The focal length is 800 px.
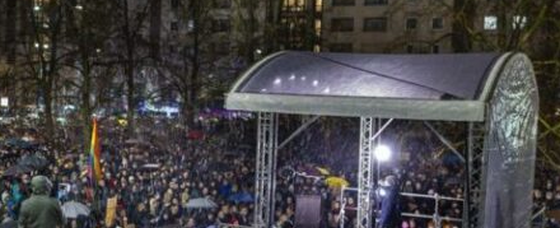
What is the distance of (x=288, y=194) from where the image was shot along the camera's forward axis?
1980cm

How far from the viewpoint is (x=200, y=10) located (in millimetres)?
27874

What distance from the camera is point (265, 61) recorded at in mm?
13951

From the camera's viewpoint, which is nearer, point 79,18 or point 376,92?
point 376,92

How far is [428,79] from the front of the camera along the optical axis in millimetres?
12540

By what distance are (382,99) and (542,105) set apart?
1226cm

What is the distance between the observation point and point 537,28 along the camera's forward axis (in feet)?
72.6

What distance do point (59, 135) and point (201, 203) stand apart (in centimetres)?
1527

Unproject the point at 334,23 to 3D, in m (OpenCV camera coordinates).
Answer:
(4.19, -7.26, 65.65)

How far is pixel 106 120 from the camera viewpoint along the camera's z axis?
1288 inches

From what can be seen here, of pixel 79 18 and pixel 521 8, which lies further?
pixel 79 18

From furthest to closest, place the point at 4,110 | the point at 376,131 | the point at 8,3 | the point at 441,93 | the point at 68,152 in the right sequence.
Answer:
1. the point at 4,110
2. the point at 8,3
3. the point at 68,152
4. the point at 376,131
5. the point at 441,93

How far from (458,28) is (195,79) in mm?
10022

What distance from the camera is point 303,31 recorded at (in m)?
26.8

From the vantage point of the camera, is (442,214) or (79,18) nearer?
(442,214)

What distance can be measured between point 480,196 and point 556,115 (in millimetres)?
11518

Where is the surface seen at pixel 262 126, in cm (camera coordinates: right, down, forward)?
(-33, 23, 1448)

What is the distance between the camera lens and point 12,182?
19657 mm

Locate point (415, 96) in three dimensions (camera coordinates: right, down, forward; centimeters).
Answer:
(193, -26, 1205)

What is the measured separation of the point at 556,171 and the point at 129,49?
50.8 ft

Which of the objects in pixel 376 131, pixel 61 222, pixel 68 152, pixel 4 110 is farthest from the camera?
pixel 4 110

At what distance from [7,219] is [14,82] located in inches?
742

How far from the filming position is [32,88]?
30.9 meters
